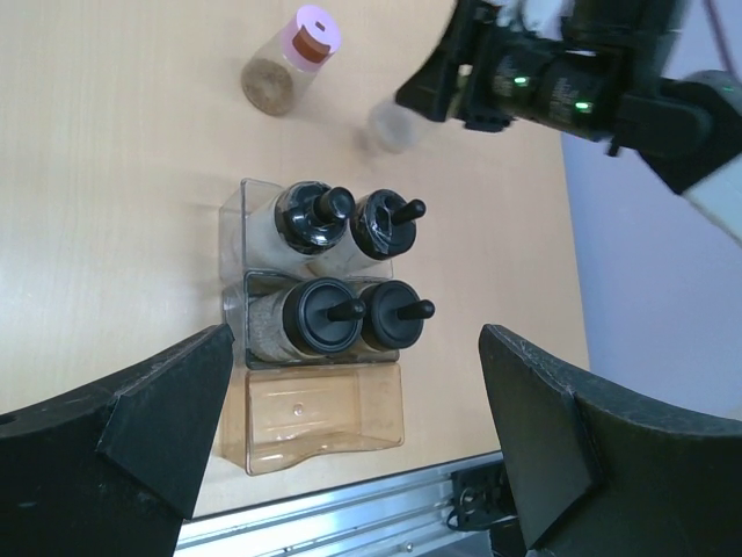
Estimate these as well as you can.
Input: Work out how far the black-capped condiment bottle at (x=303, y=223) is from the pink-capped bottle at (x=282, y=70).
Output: About 0.179 meters
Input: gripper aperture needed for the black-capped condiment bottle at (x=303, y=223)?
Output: About 0.056 meters
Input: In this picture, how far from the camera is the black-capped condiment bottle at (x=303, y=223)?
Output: About 0.348 meters
